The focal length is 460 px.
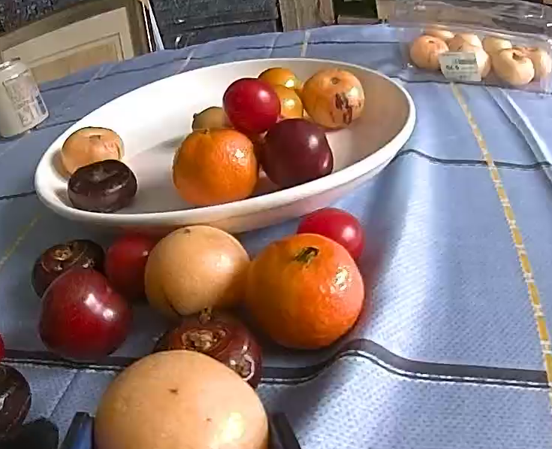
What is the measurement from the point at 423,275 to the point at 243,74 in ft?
0.90

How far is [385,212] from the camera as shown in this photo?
0.24 meters

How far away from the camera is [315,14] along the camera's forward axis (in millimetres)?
1327

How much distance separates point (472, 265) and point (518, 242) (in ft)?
0.12

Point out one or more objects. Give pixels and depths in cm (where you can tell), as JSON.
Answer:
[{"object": "white bowl", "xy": [374, 149]}, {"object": "tan round fruit", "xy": [183, 428], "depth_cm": 9.2}, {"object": "blue checked cloth", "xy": [525, 344], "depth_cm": 16.8}, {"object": "white can", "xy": [12, 97], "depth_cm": 46.7}]

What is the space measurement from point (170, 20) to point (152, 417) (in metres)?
1.50

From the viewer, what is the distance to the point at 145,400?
0.10 meters

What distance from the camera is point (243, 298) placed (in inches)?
7.23

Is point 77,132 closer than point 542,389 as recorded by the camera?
No

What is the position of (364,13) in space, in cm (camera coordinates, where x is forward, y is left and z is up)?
(131.4, -29.8, 65.7)

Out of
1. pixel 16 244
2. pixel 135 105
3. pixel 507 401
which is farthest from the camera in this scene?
pixel 135 105

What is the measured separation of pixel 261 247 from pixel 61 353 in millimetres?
112

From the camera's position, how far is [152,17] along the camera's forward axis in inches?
53.03

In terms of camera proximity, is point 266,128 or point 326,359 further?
point 266,128

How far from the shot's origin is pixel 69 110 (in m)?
0.53

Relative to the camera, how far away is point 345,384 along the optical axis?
14.9 centimetres

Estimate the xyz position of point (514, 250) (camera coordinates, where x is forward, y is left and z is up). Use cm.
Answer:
(21.4, -12.3, -0.8)

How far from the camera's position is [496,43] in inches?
16.73
